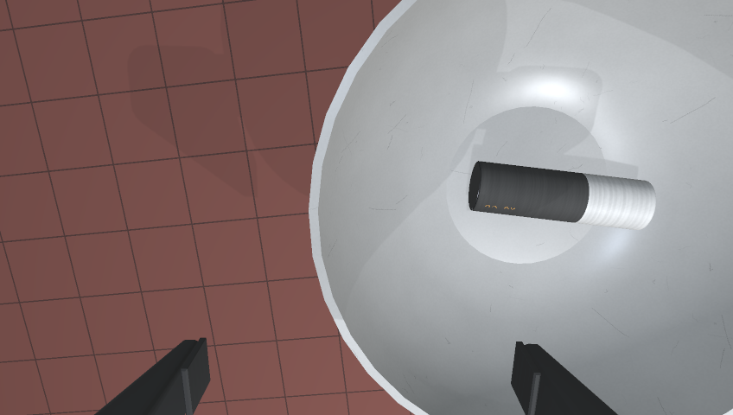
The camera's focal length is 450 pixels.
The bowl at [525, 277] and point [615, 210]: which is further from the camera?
the bowl at [525, 277]
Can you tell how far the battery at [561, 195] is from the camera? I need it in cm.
17.7 cm
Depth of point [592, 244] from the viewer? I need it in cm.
20.3 cm
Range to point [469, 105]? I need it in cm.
19.1 cm
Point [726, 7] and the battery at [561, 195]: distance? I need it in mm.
78 mm
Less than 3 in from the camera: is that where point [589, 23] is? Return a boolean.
false
